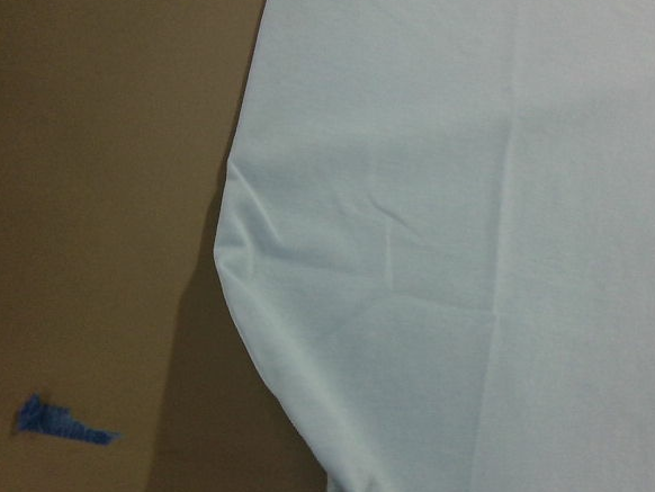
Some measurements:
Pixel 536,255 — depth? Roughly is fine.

Depth: 28 centimeters.

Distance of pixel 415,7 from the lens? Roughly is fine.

The camera is 28 centimeters from pixel 415,7.

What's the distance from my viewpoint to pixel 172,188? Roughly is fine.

I'd estimate 22 centimeters.

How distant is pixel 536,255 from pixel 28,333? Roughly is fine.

Approximately 24 centimeters.

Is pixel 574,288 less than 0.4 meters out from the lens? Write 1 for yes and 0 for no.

1

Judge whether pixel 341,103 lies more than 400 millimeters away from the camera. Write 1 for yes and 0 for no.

0

